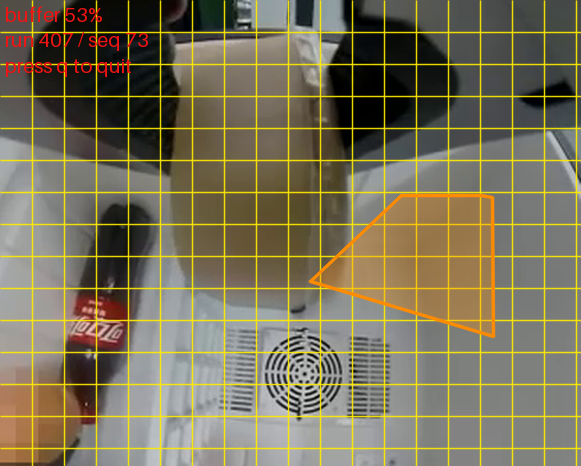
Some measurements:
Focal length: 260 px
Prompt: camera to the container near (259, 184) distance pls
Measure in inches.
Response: Around 2.9 inches.

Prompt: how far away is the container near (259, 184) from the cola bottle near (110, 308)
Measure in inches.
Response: Around 8.9 inches.

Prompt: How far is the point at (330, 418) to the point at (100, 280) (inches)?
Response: Around 10.8 inches.

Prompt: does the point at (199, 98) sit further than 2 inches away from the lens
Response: Yes.

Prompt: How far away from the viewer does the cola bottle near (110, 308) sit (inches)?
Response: Around 8.2 inches.

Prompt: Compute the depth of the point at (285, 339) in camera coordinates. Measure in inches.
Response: Around 10.1 inches.

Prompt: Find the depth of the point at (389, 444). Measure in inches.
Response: Around 8.5 inches.

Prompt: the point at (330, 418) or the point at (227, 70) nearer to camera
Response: The point at (227, 70).

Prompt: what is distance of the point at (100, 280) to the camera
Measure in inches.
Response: Around 8.6 inches.

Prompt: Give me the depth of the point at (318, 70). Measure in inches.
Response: Around 3.4 inches.

